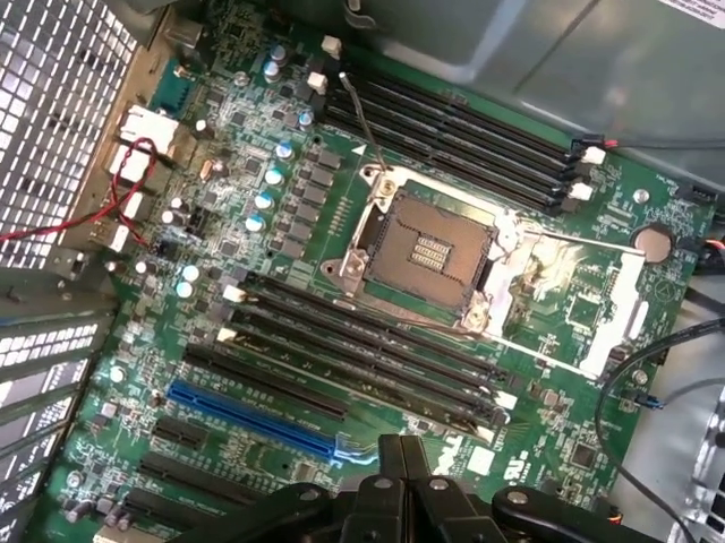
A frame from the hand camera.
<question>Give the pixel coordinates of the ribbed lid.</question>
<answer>No ribbed lid in this image</answer>
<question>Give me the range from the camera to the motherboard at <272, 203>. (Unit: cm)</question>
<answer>23.6 cm</answer>
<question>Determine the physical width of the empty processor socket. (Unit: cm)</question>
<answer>6.0 cm</answer>
